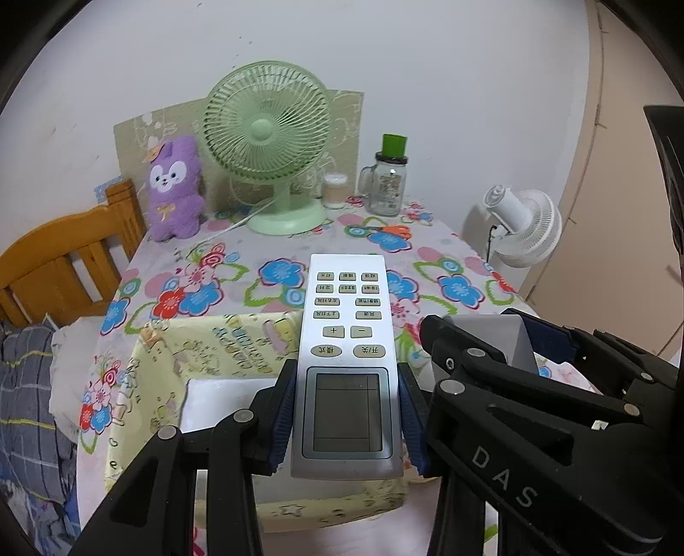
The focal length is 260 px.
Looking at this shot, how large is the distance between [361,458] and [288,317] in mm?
139

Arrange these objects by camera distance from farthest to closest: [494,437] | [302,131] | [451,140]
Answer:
[451,140] > [302,131] > [494,437]

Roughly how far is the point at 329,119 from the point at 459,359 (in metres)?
0.392

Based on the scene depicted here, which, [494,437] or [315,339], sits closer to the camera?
[494,437]

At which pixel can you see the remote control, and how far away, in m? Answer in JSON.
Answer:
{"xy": [347, 342], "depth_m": 0.117}

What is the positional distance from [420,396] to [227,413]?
211 mm

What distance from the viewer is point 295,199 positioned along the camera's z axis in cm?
56.4

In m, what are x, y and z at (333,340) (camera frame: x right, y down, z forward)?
(-0.005, 0.019, 0.118)

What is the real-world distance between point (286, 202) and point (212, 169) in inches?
8.22

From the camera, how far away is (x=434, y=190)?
731 mm

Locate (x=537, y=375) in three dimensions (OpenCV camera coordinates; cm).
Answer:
(6.1, 2.4, 6.5)

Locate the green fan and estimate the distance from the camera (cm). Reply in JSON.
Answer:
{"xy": [267, 140], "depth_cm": 32.5}

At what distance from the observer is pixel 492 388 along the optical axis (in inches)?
2.84

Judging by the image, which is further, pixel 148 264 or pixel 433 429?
pixel 148 264

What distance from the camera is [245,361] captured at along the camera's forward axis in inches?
9.02

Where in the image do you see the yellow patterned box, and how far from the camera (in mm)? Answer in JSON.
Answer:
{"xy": [180, 364], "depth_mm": 221}

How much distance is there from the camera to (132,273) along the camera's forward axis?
381 millimetres

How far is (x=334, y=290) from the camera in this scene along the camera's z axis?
135 millimetres

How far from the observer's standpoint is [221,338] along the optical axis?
0.206 m

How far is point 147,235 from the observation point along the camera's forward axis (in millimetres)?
486
